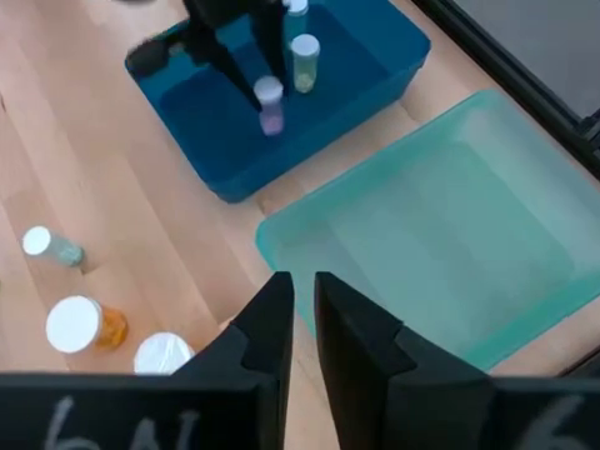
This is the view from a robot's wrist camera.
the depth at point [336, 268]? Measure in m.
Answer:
Maybe 0.38 m.
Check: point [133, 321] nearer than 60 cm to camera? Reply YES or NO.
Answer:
YES.
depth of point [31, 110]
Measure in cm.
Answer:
Close to 45 cm.
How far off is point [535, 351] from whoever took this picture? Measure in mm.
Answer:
Point [535, 351] sits about 361 mm away.
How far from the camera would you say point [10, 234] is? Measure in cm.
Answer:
Its depth is about 40 cm.
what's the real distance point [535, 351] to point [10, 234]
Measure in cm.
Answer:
My estimate is 52 cm.
